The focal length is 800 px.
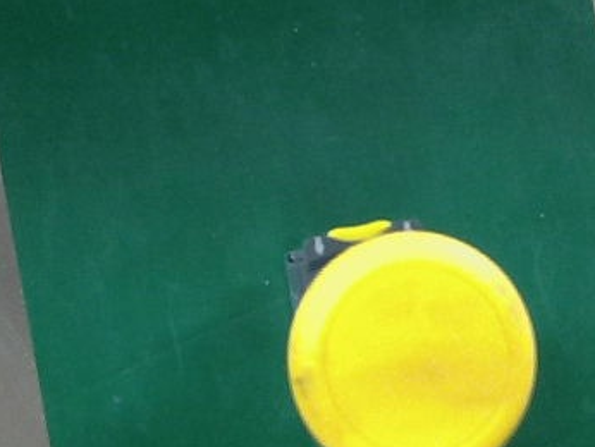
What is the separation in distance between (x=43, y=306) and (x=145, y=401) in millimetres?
33

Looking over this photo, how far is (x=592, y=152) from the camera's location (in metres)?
0.20

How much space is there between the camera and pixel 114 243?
0.19m

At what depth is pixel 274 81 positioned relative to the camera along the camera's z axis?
0.20 metres

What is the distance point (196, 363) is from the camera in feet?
0.63

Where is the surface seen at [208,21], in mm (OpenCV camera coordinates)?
(-22, -49, 194)

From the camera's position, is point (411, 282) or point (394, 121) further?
point (394, 121)

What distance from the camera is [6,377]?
0.26m

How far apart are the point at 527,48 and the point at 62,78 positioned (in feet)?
0.38

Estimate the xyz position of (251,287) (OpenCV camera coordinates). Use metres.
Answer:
(-0.011, 0.015, 0.193)

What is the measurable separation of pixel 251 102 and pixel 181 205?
1.19 inches

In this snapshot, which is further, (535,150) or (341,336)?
(535,150)

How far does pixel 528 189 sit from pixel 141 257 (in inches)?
3.79

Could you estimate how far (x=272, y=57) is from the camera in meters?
0.20

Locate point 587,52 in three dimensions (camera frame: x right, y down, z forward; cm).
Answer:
(7.3, -4.3, 20.0)

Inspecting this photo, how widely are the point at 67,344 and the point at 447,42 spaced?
0.12 metres

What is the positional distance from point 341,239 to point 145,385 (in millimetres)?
58

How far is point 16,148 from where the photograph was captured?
7.44 inches

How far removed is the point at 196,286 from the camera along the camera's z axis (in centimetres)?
19.2

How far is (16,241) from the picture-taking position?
188mm
